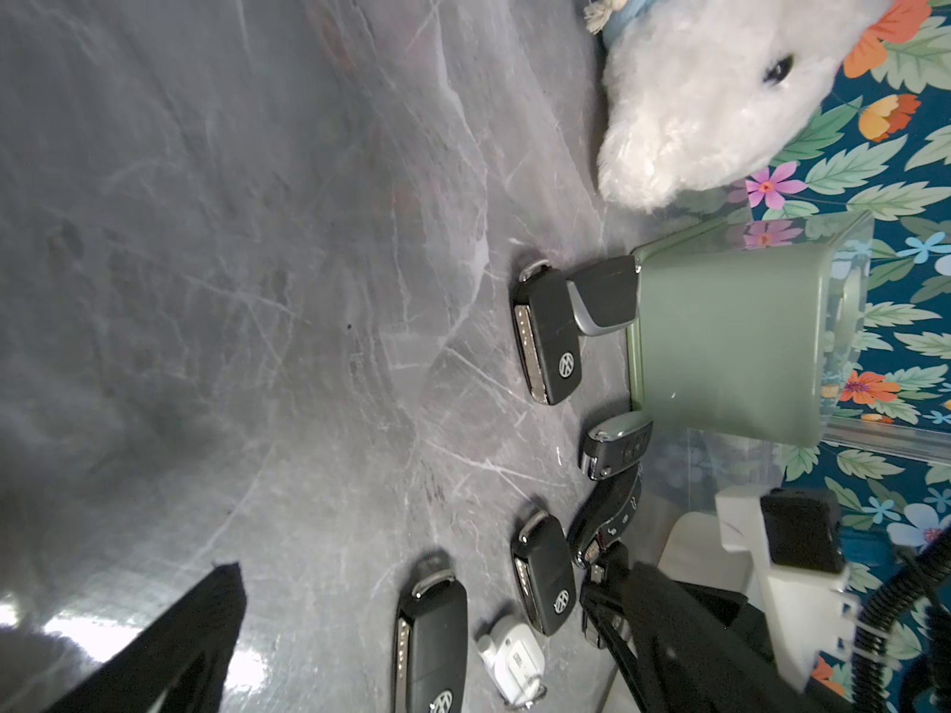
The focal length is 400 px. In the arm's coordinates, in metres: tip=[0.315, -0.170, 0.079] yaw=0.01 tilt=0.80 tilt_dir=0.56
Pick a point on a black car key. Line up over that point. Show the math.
Black car key: pixel (542, 562)
Where the gripper would land: (324, 496)
Gap right in the image ≈ 0.112 m
Gap up in the image ≈ -0.060 m
Image right, in the arm's axes = (cos(yaw), sin(yaw)) = (cos(0.01), sin(0.01)) = (1.000, 0.010)
Image up, in the arm's axes = (-sin(yaw), cos(yaw)) = (-0.010, 1.000)
Move = gap right × image right + gap up × image up = 0.112 × (1.000, 0.010) + (-0.060) × (-0.010, 1.000) = (0.113, -0.059) m
Goal = tip + move = (0.315, -0.170) + (0.113, -0.059) = (0.428, -0.229) m
Length of the move = √(0.113² + (-0.059)²) = 0.127 m
Already lined up (within 0.02 m)? 0.127 ≥ 0.02, so no
